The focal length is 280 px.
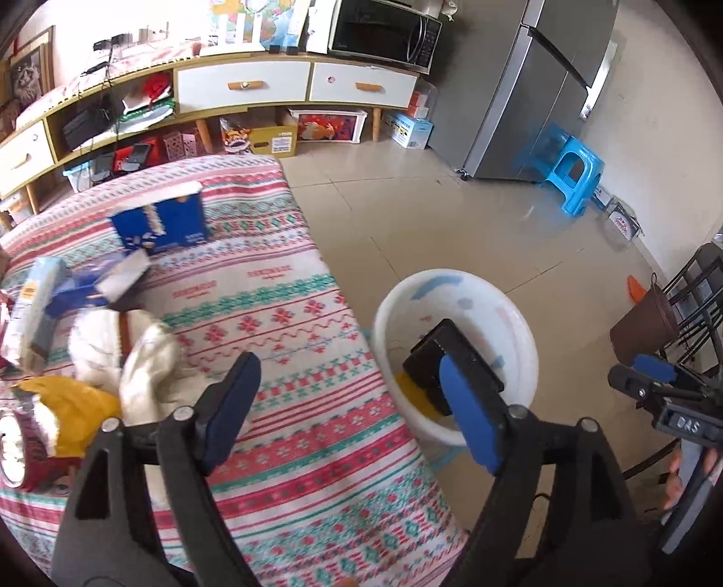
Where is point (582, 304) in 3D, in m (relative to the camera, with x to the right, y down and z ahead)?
(0.941, 0.083, 0.826)

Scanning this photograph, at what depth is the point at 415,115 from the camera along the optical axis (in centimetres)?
113.9

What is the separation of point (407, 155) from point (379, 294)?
843 millimetres

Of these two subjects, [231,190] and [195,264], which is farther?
[231,190]

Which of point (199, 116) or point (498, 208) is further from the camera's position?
point (498, 208)

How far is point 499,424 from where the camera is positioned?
0.063 m

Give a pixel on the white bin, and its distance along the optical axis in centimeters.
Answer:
(520,334), 26.9 centimeters

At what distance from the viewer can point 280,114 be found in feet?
3.358

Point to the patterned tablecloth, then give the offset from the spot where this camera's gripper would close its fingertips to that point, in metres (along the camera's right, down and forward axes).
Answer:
(280, 316), offset (-0.055, -0.009, 0.088)

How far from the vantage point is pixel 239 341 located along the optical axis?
0.195 m

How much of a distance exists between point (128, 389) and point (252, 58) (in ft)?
3.264

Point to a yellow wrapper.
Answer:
(77, 411)

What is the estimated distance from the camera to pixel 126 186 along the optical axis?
275 mm

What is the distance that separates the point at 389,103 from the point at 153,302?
3.956 ft

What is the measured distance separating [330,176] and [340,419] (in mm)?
898

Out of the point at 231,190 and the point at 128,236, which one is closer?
the point at 128,236

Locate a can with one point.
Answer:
(16, 452)

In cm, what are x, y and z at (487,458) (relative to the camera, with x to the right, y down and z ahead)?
(3.9, 5.0, 6.0)

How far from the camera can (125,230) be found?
18.8 centimetres

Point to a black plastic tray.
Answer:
(458, 346)

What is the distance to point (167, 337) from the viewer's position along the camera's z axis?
0.441 feet

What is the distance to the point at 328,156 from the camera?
103.3 centimetres
